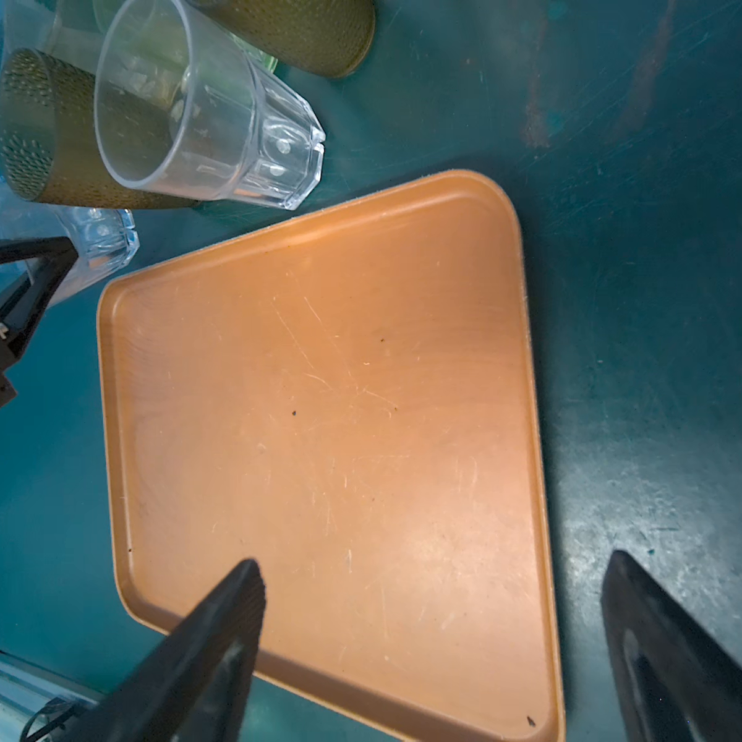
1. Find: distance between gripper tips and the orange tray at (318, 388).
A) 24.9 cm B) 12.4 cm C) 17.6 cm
C
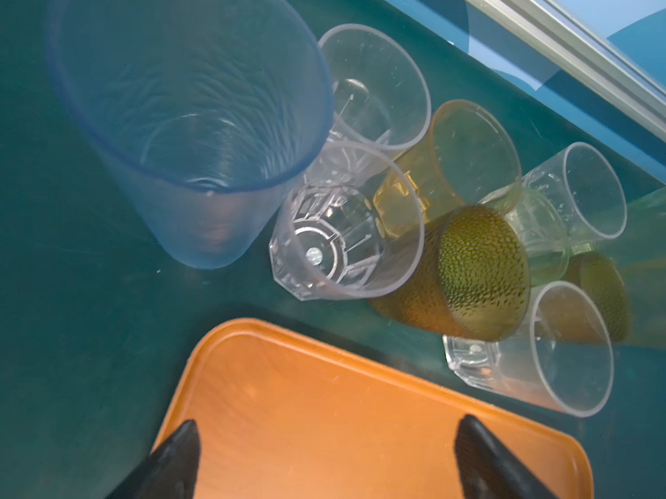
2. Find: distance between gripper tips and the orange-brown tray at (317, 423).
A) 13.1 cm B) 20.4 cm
A
